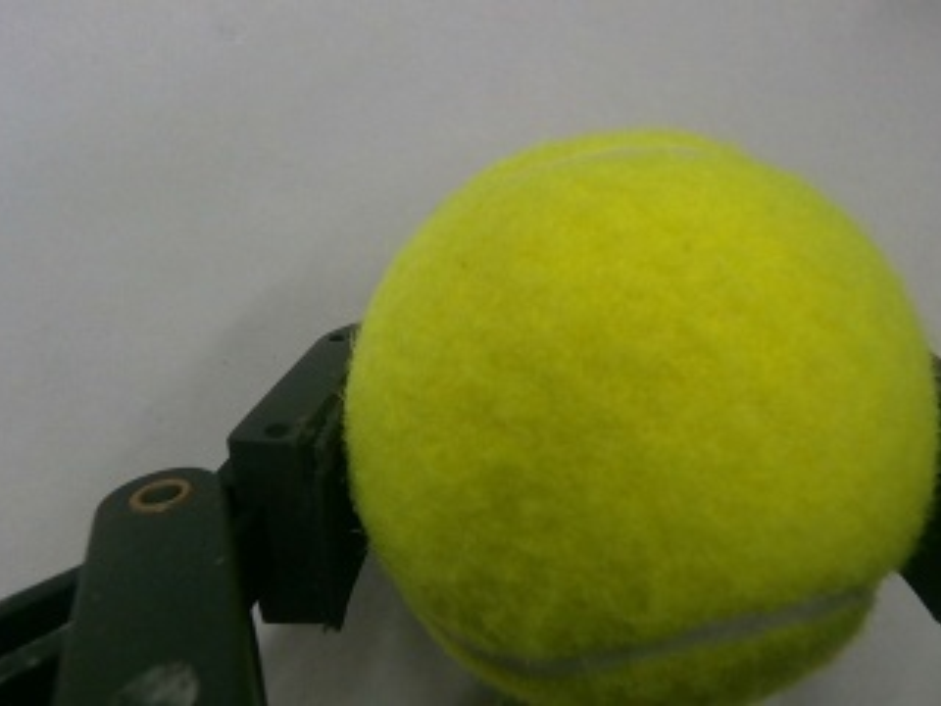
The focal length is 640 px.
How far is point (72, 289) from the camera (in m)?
0.105
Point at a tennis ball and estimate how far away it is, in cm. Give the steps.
Pixel: (642, 416)
Endpoints: (345, 417), (936, 417)
Apparent size = 936 - 345 = 591 px
Actual size ~ 4.8 cm
Distance from the camera = focal length * actual size / apparent size = 640 * 4.8 / 591 = 5.2 cm
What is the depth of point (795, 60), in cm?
15.3
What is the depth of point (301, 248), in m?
0.114
